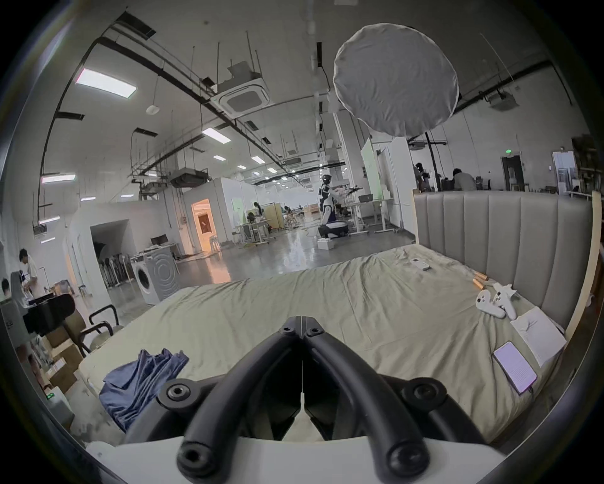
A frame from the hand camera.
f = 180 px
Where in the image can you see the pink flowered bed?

Not in frame.

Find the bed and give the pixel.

(327, 311)

